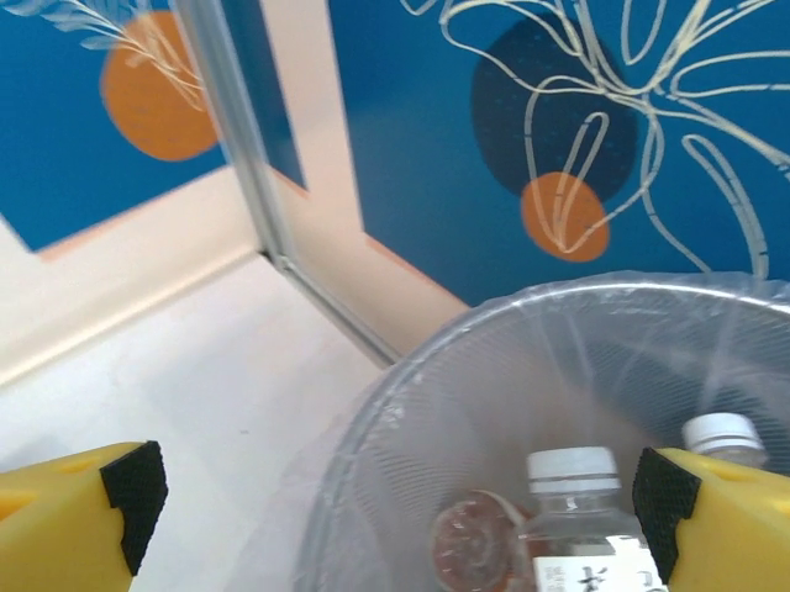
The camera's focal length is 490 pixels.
Tell me the along-axis distance from the gripper's tips to the bottle @ (725, 437).
around 10.8 centimeters
Is the white label rightward of where the gripper currently is? Answer yes or no.
yes
From the jaws, how far left or right is the bottle @ (725, 437)?
right by 15.7 centimeters
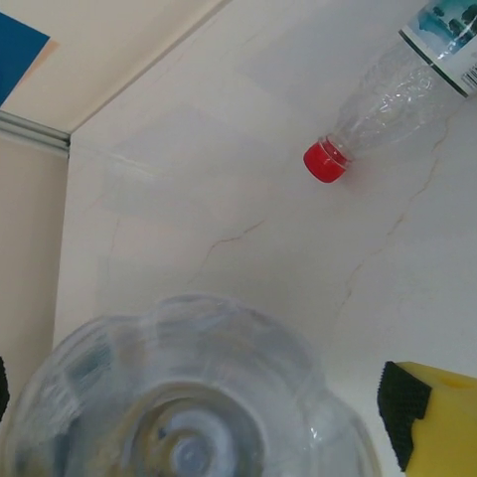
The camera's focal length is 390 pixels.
Tell me the along-axis distance from the gripper's tips to the bottle @ (449, 54).
around 16.9 centimeters
Is the bottle @ (449, 54) rightward of where the gripper currently is? Answer yes or no.
yes
From the jaws, how far left or right is the white label?
right by 14.4 centimeters
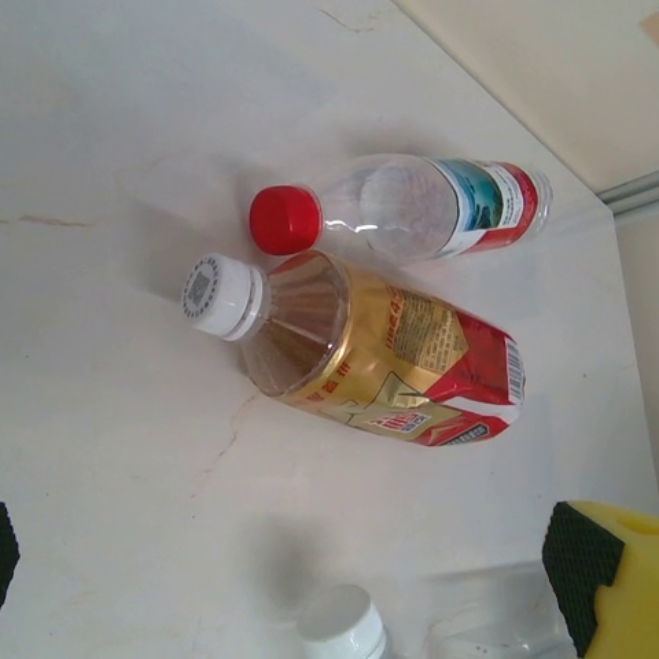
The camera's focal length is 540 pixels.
Tell me the along-axis distance from the gripper's tips to the gold-and-red-labelled bottle @ (356, 349).
around 11.8 centimeters
Is the white cap @ (341, 625) rightward of where the gripper currently is? Answer yes or no.
yes
From the jaws, how far left or right is the gold-and-red-labelled bottle @ (356, 349)?
right by 3.2 centimeters
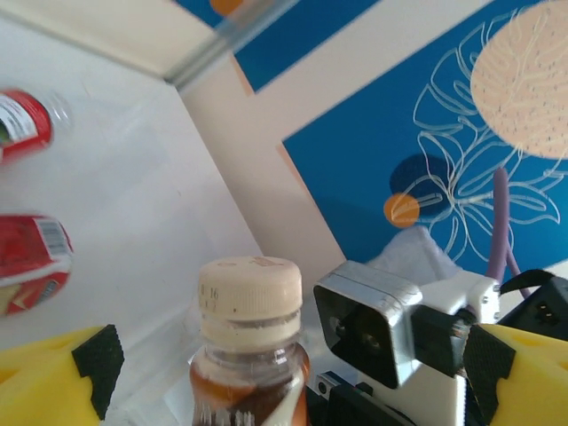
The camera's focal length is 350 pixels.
Tell me the along-axis distance from the gripper's tips to the white label @ (19, 123).
around 21.1 centimeters
Is the white cap rightward of where the gripper currently is? Answer yes or no.
no
From the jaws, how far left or right is the gold-labelled bottle?
left by 1.1 centimeters
